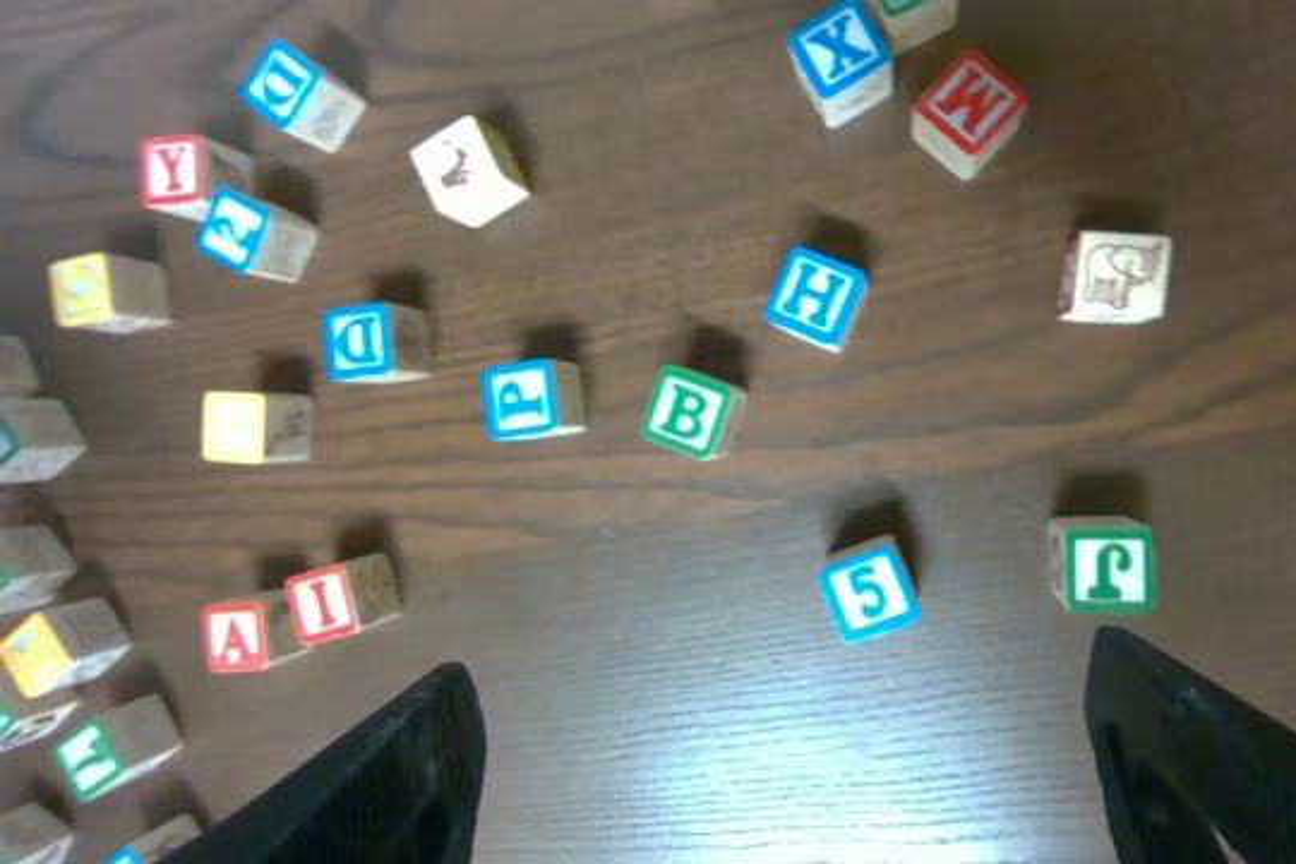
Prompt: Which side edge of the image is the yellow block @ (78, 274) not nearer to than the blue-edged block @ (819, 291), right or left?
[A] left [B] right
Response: [B]

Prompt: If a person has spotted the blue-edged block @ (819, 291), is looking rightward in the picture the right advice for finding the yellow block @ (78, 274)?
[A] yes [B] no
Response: [B]

